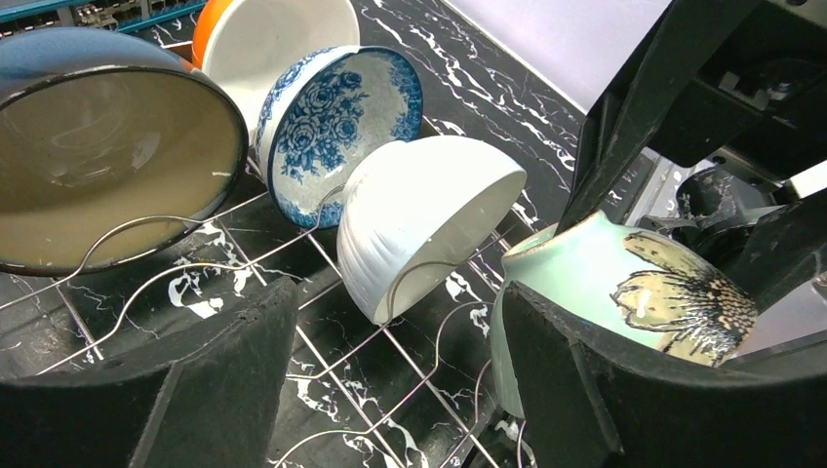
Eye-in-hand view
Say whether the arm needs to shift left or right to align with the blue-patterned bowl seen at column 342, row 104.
left
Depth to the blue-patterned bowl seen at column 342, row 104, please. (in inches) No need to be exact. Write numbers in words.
twelve inches
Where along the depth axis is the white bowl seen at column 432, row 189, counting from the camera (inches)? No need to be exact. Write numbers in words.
eight inches
